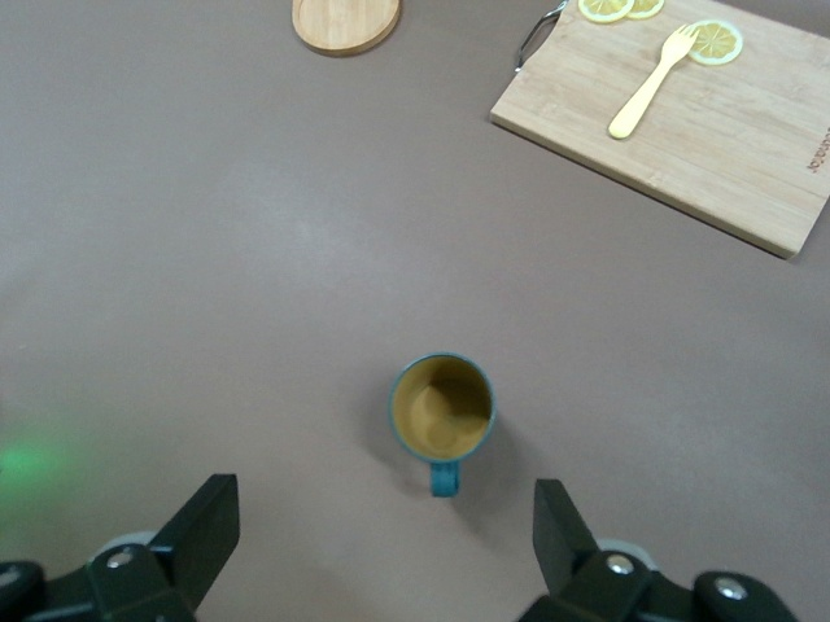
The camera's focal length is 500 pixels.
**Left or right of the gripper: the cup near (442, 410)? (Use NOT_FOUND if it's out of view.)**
Right, I think.

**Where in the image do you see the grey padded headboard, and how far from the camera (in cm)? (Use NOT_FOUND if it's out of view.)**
NOT_FOUND

